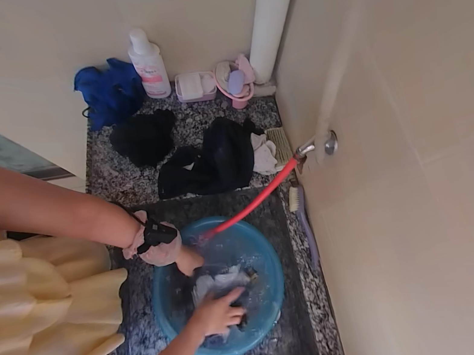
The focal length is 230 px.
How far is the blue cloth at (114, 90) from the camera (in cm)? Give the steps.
Edge pixels: (82, 113), (144, 90)
Actual size across the line of sight ≈ 19.8 cm
Size in pixels = √((144 − 82)² + (113 − 90)²) = 66 px
Depth = focal length × actual size ÷ size in pixels = 230 × 19.8 ÷ 66 = 69.0 cm
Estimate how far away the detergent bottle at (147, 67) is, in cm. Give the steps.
Edge pixels: (133, 28), (163, 98)
Actual size across the line of sight ≈ 21.8 cm
Size in pixels = √((163 − 133)² + (98 − 28)²) = 76 px
Depth = focal length × actual size ÷ size in pixels = 230 × 21.8 ÷ 76 = 66.0 cm
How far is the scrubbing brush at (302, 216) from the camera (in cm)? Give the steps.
Edge pixels: (295, 186), (315, 270)
Actual size across the line of sight ≈ 23.7 cm
Size in pixels = √((315 − 295)² + (270 − 186)²) = 86 px
Depth = focal length × actual size ÷ size in pixels = 230 × 23.7 ÷ 86 = 63.4 cm
